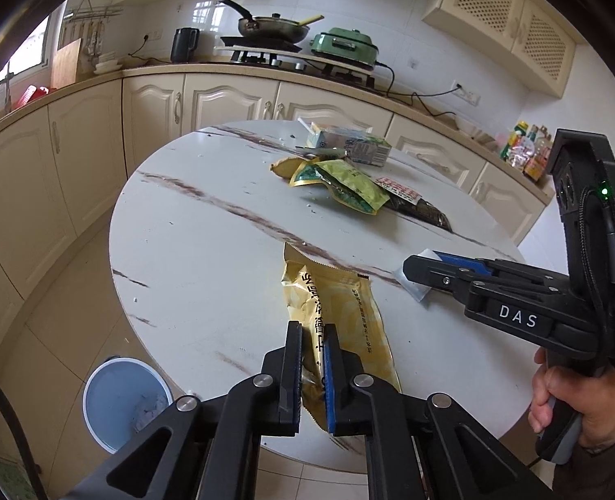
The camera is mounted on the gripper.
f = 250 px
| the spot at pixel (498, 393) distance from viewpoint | 5.8 inches |
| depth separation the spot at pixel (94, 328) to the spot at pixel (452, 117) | 16.7 inches |
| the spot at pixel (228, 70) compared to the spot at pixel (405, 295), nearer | the spot at pixel (405, 295) |
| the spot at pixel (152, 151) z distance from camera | 41.6 inches |
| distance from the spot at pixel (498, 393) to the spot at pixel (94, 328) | 44.3 inches |
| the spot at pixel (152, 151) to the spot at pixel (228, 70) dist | 22.4 inches |
